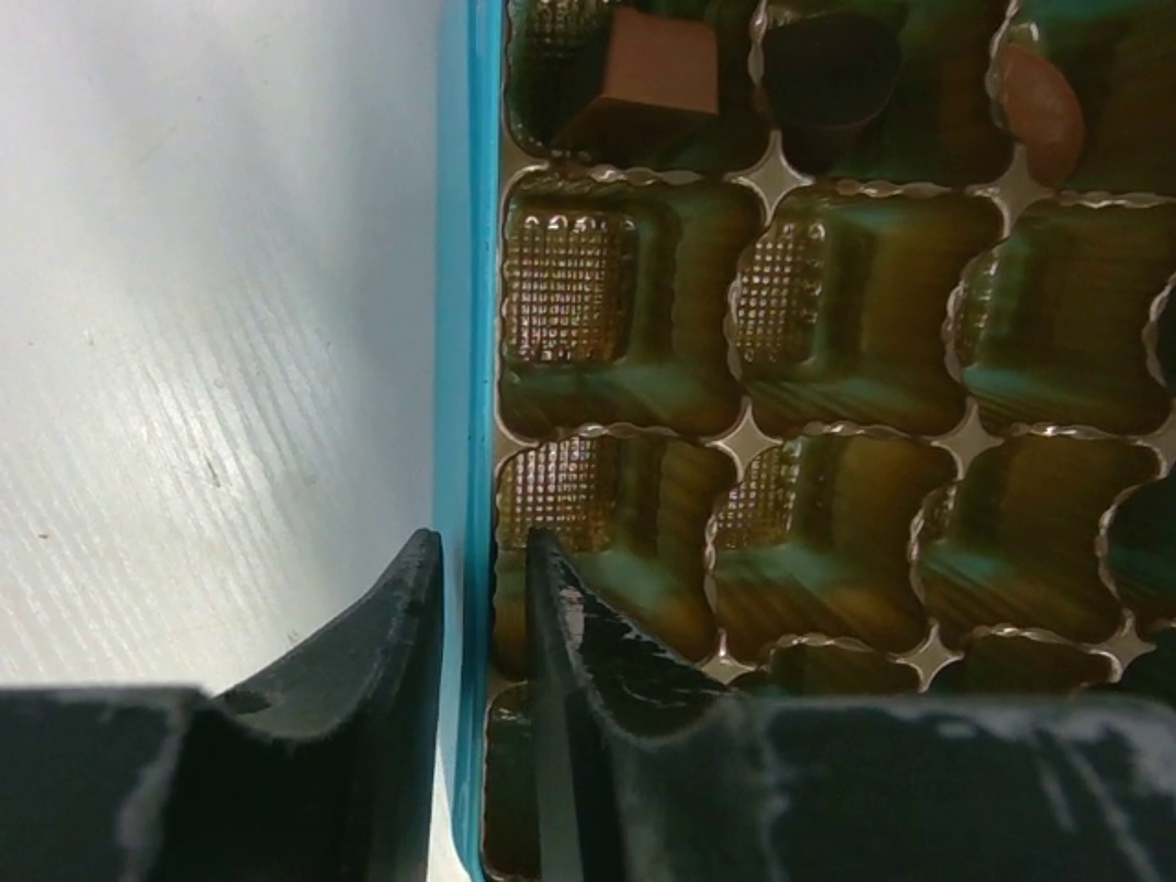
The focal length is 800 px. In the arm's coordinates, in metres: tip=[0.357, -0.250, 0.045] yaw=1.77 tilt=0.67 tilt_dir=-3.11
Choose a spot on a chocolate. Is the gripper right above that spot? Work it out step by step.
Chocolate: pixel (829, 54)
Spot straight below the gripper: (483, 542)
Gap right in the image ≈ 0.060 m
Gap up in the image ≈ 0.086 m
Image right, in the arm's axes = (cos(yaw), sin(yaw)) = (cos(1.77), sin(1.77)) = (-0.198, 0.980)
Image up, in the arm's axes = (-sin(yaw), cos(yaw)) = (-0.980, -0.198)
Move = gap right * image right + gap up * image up = 0.060 * (-0.198, 0.980) + 0.086 * (-0.980, -0.198) = (-0.096, 0.042) m
New position = tip + move = (0.357, -0.250) + (-0.096, 0.042) = (0.261, -0.208) m
Length of the move = sqrt((-0.096)^2 + 0.042^2) = 0.105 m
Lined up (within 0.02 m)? 0.105 >= 0.02, so no
